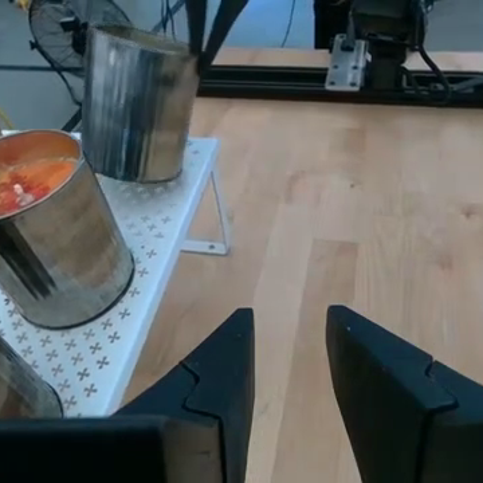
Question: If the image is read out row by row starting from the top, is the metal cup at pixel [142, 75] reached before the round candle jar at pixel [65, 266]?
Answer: Yes.

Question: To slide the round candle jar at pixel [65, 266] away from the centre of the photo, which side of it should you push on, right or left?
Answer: Right.

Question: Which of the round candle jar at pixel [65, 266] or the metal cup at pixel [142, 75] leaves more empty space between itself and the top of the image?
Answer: The round candle jar.

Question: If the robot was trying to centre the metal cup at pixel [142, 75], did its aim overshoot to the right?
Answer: Yes.

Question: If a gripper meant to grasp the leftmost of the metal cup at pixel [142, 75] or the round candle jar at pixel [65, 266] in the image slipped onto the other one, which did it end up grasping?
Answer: The metal cup.

